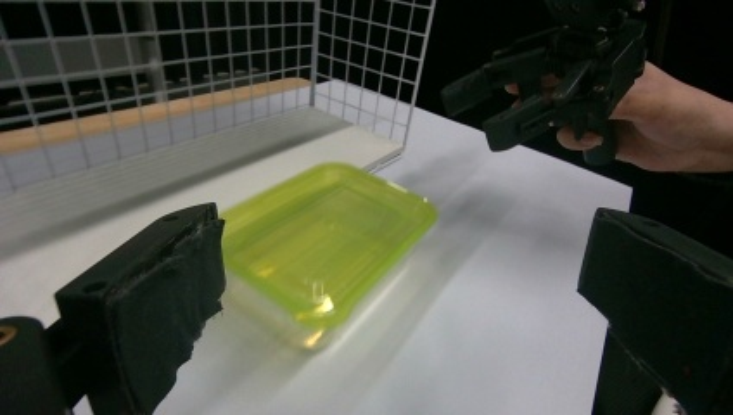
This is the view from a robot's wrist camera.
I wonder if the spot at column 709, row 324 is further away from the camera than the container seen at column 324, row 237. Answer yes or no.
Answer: No
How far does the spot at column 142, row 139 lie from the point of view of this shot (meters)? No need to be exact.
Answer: 0.38 meters
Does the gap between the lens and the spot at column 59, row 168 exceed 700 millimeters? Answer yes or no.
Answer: No
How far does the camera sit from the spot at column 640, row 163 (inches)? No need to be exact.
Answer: 12 inches
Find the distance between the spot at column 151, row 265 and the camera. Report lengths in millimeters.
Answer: 67 millimeters
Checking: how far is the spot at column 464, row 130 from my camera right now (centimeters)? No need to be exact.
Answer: 57 centimeters
